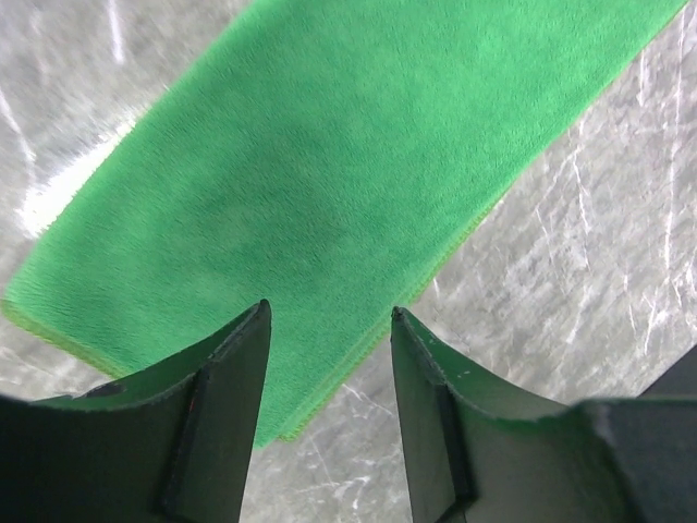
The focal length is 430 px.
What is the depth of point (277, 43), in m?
0.175
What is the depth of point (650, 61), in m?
0.240
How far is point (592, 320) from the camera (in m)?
0.282
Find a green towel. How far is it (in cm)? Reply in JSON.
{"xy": [313, 169], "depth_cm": 19.5}
